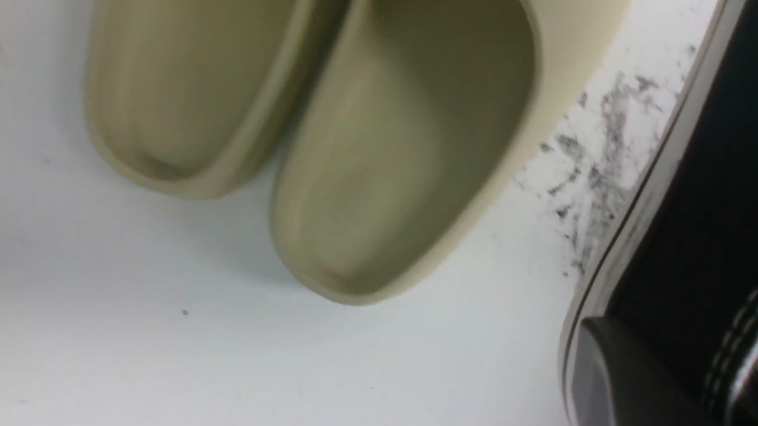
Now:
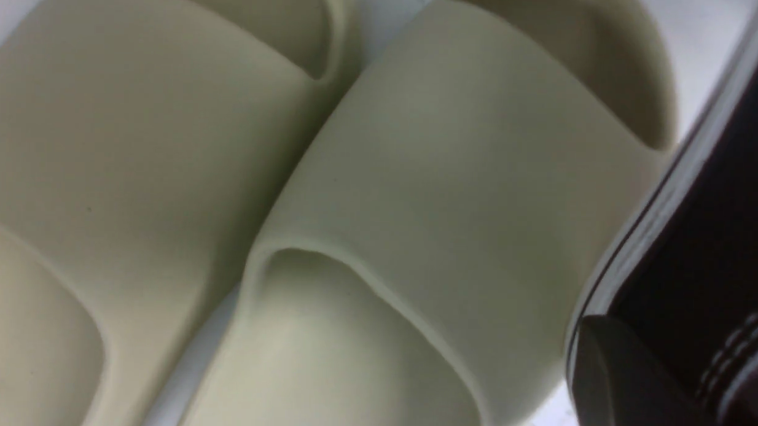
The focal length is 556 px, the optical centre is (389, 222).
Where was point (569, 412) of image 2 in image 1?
[638, 46]
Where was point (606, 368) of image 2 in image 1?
on the gripper
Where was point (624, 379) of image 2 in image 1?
on the gripper
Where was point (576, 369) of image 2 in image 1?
on the gripper
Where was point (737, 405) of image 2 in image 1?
on the gripper
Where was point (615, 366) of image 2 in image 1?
on the gripper
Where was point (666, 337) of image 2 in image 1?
on the gripper
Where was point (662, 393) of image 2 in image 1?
on the gripper
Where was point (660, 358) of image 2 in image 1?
on the gripper
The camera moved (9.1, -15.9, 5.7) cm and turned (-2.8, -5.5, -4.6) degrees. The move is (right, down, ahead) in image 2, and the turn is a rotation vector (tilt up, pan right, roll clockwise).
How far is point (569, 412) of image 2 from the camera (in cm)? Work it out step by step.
Same point in image 1: (638, 46)
Lens distortion: small
Corrected for the turn = (638, 46) rotated by (2.8, 5.5, 4.6) degrees = (726, 30)
Parallax in y = 30 − 412 = -382 px
Pixels from centre = 30 − 222 = -192 px
Depth = (focal length × move down − pixels from centre × move ahead) ÷ parallax = (556 × (-15.9) − (-192) × 5.7) ÷ (-382) = (-8840.4 − (-1094.4)) ÷ (-382) = -7746 ÷ (-382) = 20.3 cm
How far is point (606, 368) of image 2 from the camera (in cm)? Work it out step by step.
Same point in image 1: it moves with the camera, so can't triangulate
Depth by eye ≈ 9.9 cm
